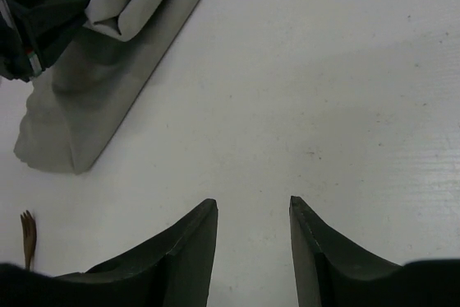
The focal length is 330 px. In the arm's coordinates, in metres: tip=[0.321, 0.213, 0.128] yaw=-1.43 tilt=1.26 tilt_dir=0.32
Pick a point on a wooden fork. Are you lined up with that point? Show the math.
Wooden fork: pixel (28, 221)
Spot straight below the gripper: (327, 229)
Error right in the image: about -0.408 m
Error up in the image: about 0.042 m
Image right, in the arm's axes = (cos(yaw), sin(yaw)) = (cos(-1.43), sin(-1.43)) = (0.140, -0.990)
Image up, in the arm's axes = (-sin(yaw), cos(yaw)) = (0.990, 0.140)
Move = error right * image right + error up * image up = -0.408 * (0.140, -0.990) + 0.042 * (0.990, 0.140) = (-0.016, 0.410) m
New position = tip + move = (0.321, 0.213) + (-0.016, 0.410) = (0.305, 0.623) m
Length of the move = sqrt((-0.016)^2 + 0.410^2) = 0.410 m
Lined up (within 0.02 m)? 0.410 >= 0.02, so no
